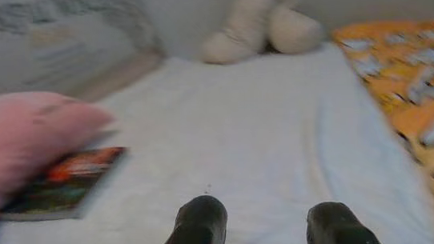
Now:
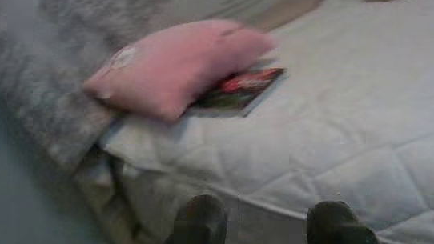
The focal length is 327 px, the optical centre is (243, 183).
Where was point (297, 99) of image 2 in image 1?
[141, 188]
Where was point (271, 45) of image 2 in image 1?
[108, 118]
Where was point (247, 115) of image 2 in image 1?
[81, 216]
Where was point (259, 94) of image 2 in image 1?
[96, 184]
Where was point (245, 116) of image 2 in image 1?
[79, 217]
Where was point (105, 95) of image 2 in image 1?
out of view
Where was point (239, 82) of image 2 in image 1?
[70, 168]
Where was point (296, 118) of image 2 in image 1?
[142, 215]
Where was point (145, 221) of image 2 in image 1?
out of view
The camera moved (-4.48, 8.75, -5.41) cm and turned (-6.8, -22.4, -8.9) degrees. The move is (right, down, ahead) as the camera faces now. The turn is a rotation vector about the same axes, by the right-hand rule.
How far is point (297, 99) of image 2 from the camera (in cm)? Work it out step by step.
Same point in image 1: (141, 188)
Lens distortion: small
Corrected for the turn = (141, 188) rotated by (6.8, 22.4, 8.9) degrees = (275, 144)
Parallax in y = 144 - 99 = 45 px
Pixels from centre = 144 - 183 = -39 px
Depth = (focal length * move down - pixels from centre * move ahead) / parallax = (327 * 8.75 - (-39) * (-5.41)) / 45 = (2861.25 - 210.99) / 45 = 2650.26 / 45 = 58.9 cm
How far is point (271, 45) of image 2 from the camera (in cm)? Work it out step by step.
Same point in image 1: (108, 118)
Lens distortion: small
Corrected for the turn = (108, 118) rotated by (6.8, 22.4, 8.9) degrees = (254, 73)
Parallax in y = 73 - 45 = 28 px
Pixels from centre = 73 - 183 = -110 px
Depth = (focal length * move down - pixels from centre * move ahead) / parallax = (327 * 8.75 - (-110) * (-5.41)) / 28 = (2861.25 - 595.1) / 28 = 2266.15 / 28 = 80.9 cm
